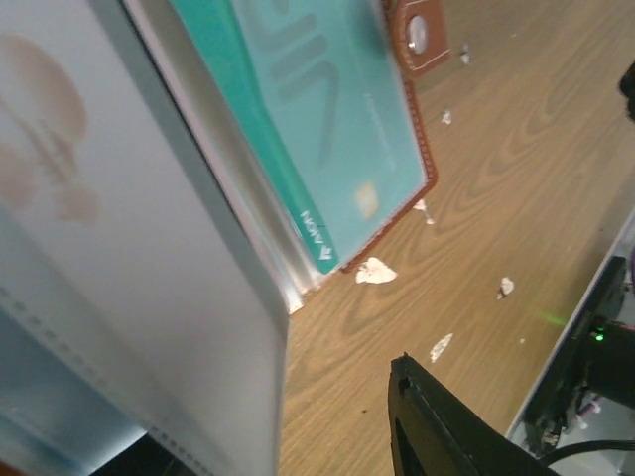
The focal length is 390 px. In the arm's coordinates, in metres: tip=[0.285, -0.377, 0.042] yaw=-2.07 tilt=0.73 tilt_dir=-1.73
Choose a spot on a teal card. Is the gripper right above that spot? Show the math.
Teal card: pixel (327, 129)
Spot straight below the gripper: (264, 346)
Error right in the image ≈ 0.019 m
Error up in the image ≈ 0.061 m
Image right, in the arm's axes = (cos(yaw), sin(yaw)) = (cos(-2.07), sin(-2.07)) = (-0.479, -0.878)
Image up, in the arm's axes = (-sin(yaw), cos(yaw)) = (0.878, -0.479)
Move = error right × image right + error up × image up = 0.019 × (-0.479, -0.878) + 0.061 × (0.878, -0.479) = (0.044, -0.046) m
Goal = tip + move = (0.285, -0.377) + (0.044, -0.046) = (0.329, -0.423) m
Length of the move = √(0.044² + (-0.046)²) = 0.064 m
Lined up (within 0.02 m)? 0.064 ≥ 0.02, so no
